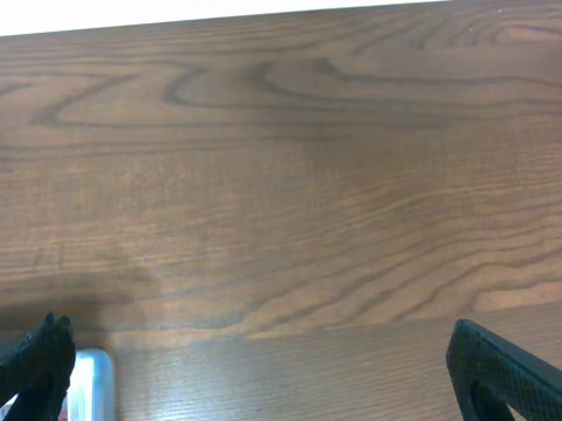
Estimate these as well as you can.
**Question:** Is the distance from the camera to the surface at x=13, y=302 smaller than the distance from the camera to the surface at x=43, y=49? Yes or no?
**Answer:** yes

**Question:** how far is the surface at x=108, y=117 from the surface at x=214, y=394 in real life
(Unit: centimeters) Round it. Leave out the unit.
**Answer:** 30

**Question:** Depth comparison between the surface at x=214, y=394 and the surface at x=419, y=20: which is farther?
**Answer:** surface at x=419, y=20

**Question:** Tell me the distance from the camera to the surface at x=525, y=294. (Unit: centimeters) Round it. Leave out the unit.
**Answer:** 38

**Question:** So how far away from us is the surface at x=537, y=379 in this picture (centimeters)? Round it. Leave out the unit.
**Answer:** 7

